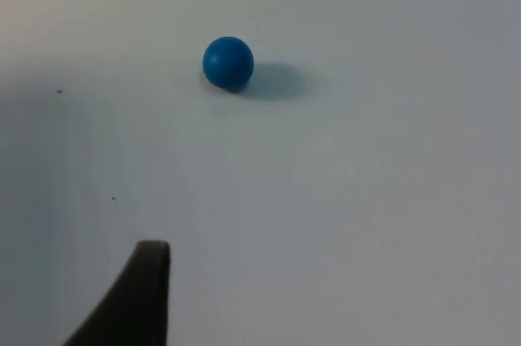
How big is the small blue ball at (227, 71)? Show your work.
Real span ≈ 4.4 cm
Edges: (227, 37), (227, 91)
Span in the image = 91 − 37 = 54 px
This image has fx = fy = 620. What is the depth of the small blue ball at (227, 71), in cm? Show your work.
Depth = focal length × real span ÷ span in the image = 620 × 4.4 ÷ 54 = 50.5 cm
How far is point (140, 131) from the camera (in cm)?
49.4
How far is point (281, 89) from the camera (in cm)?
51.9
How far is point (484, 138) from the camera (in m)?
0.479
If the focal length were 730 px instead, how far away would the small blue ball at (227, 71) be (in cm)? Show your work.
Depth = focal length × real span ÷ span in the image = 730 × 4.4 ÷ 54 = 59.5 cm
